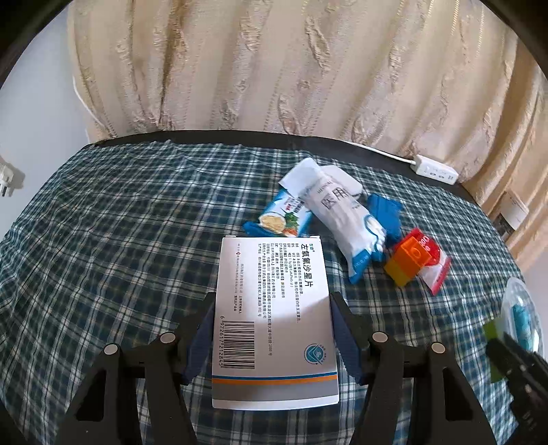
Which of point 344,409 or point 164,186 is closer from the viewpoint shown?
point 344,409

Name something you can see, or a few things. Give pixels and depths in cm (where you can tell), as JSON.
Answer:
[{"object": "blue snack bar", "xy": [280, 219], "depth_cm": 21.6}, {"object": "white pouch", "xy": [343, 219], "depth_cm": 19.6}, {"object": "bowl", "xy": [524, 307]}, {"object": "red-white sachet", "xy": [435, 266], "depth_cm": 19.7}, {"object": "blue wrapper", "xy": [387, 212], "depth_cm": 25.1}, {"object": "white medicine box", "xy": [274, 307], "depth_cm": 10.6}]

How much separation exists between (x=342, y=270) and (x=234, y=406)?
0.164 meters

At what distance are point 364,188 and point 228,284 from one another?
0.298 m

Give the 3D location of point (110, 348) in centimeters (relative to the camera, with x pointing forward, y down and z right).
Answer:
(5.6, 4.3, -6.6)

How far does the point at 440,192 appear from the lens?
0.385 meters

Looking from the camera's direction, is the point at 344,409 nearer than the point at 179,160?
Yes

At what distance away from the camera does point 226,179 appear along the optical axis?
28.9cm

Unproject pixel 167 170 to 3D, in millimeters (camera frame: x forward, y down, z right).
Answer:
(295, -113, -174)

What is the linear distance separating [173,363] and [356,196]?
0.291 metres

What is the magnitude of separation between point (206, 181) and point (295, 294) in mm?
232

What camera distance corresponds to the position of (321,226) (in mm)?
243

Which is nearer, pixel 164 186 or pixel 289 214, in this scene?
pixel 289 214

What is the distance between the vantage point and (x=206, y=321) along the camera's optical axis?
0.090 m

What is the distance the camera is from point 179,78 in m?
0.301

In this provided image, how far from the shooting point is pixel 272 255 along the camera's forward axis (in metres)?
0.124

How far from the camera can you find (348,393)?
12.5 centimetres

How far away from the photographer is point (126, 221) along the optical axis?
0.215 metres
